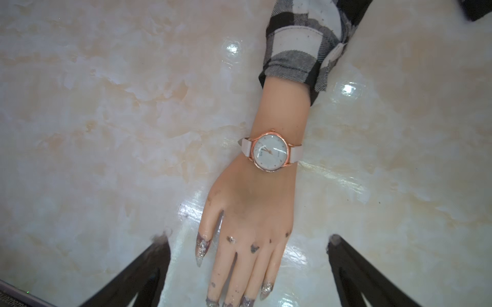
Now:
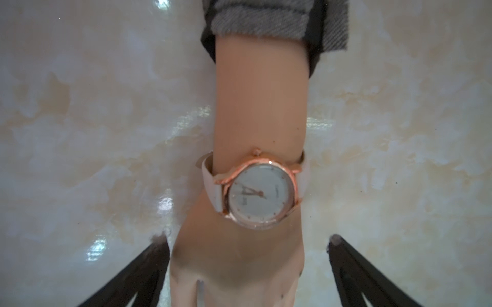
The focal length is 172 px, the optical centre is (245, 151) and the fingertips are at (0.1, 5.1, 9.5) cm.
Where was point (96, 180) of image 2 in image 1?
[182, 138]
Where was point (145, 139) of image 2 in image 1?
[214, 122]
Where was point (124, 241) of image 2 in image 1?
[184, 179]
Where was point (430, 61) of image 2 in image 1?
[412, 117]
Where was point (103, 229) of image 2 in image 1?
[175, 168]
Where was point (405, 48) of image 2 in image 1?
[391, 105]
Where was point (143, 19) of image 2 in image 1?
[231, 64]
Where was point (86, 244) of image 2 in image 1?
[165, 173]
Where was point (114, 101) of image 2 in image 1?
[205, 99]
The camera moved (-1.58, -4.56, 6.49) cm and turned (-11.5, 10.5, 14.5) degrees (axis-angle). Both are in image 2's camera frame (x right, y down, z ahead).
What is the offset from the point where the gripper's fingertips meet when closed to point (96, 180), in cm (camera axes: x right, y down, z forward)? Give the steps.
Match in image 1: (182, 138)
Lens distortion: small
Corrected for the turn = (182, 138) rotated by (11.5, -10.5, -14.5) degrees = (135, 122)
Shift in y = 122 - 180 = -58 px
Pixels from centre = 122 - 151 = -29 px
Depth = (focal length * move down - pixels from centre * move ahead) / shift = (172 * (-4.56) - (-29) * 6.49) / (-58) = (-784.32 - (-188.21)) / (-58) = -596.11 / (-58) = 10.3 cm
Right of the camera = (x - centre x) * depth / focal length = (96 - 245) * 10.3 / 172 = -8.9 cm
Down from the camera = (y - centre y) * depth / focal length = (180 - 151) * 10.3 / 172 = 1.7 cm
From the fingertips = (right, down, depth) - fingertips = (-8.9, 1.7, 10.3) - (0.1, 5.1, 9.5) = (-9.0, -3.4, 0.8) cm
Between the fingers? no
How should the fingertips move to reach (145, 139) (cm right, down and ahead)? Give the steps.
Match in image 1: (214, 122)
Lens distortion: small, but non-square pixels can throw off triangulation
Estimated depth: about 10.9 cm
Right of the camera = (x - centre x) * depth / focal length = (145 - 245) * 10.9 / 172 = -6.3 cm
Down from the camera = (y - centre y) * depth / focal length = (139 - 151) * 10.9 / 172 = -0.8 cm
From the fingertips = (right, down, depth) - fingertips = (-6.3, -0.8, 10.9) - (0.1, 5.1, 9.5) = (-6.4, -5.9, 1.4) cm
Between the fingers? no
